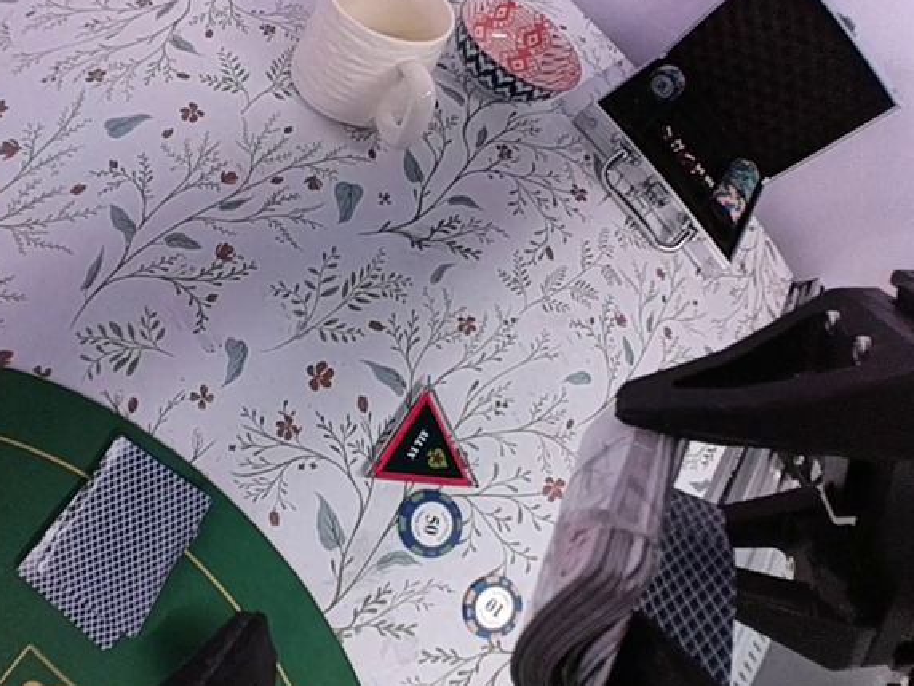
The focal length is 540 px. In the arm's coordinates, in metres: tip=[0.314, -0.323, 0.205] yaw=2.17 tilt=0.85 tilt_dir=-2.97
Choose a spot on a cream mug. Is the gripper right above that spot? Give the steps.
Cream mug: at (368, 51)
Going straight down, the gripper lands at: (281, 570)
Gap right in the image ≈ 0.012 m
Gap up in the image ≈ 0.296 m
Image right, in the arm's axes = (cos(yaw), sin(yaw)) = (cos(2.17), sin(2.17)) = (-0.564, 0.826)
Image up, in the arm's axes = (-sin(yaw), cos(yaw)) = (-0.826, -0.564)
Move = gap right × image right + gap up × image up = 0.012 × (-0.564, 0.826) + 0.296 × (-0.826, -0.564) = (-0.251, -0.157) m
Goal = tip + move = (0.314, -0.323) + (-0.251, -0.157) = (0.063, -0.480) m
Length of the move = √((-0.251)² + (-0.157)²) = 0.296 m
Lined up (within 0.02 m)? 0.296 ≥ 0.02, so no
